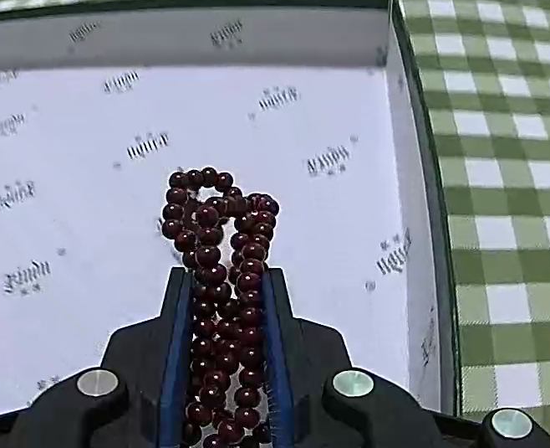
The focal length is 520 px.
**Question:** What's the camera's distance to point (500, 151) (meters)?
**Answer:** It's 0.197 m away.

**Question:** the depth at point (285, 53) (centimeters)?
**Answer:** I'd estimate 22.9 cm.

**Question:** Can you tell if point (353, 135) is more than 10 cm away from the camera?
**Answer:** yes

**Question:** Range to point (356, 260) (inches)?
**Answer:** Approximately 6.6 in.

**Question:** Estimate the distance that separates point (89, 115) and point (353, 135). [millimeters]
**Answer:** The distance is about 117 mm.

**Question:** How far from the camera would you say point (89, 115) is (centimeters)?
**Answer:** The camera is 21.8 cm from point (89, 115).

